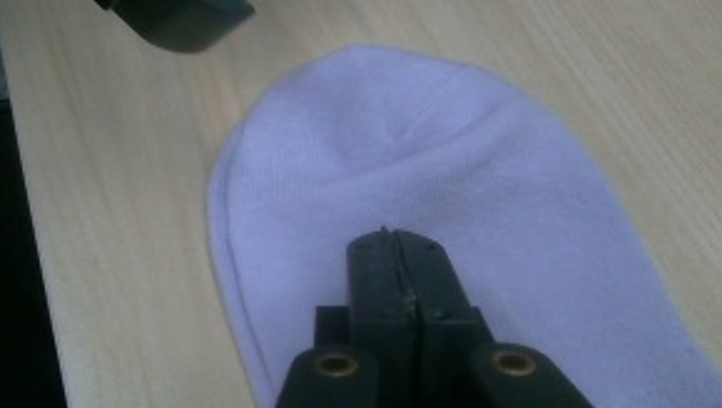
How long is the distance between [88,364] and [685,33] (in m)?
0.17

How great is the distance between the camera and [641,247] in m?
0.12

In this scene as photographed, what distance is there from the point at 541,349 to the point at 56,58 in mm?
142

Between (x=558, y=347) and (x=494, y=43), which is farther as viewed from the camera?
(x=494, y=43)

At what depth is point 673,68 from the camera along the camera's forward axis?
0.15 m

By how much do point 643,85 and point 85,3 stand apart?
6.02 inches

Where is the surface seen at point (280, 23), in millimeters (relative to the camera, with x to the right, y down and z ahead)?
(-22, -49, 151)

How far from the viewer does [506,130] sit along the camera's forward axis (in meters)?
0.14

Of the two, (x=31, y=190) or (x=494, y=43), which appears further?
(x=494, y=43)

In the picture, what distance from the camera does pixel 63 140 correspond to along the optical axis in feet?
0.44

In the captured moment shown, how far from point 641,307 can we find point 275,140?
9.2 centimetres

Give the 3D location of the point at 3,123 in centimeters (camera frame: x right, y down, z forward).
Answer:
(-20.8, -4.7, 30.9)

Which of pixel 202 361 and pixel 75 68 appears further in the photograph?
pixel 75 68

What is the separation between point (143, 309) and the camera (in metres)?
0.12

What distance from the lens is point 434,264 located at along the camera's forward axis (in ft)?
0.28

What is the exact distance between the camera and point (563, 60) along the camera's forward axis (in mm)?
147

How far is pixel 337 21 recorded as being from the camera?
151 mm

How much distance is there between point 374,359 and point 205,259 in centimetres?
6.9

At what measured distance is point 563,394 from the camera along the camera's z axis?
57 mm

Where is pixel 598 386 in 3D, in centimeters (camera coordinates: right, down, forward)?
(4.8, 3.7, 10.9)
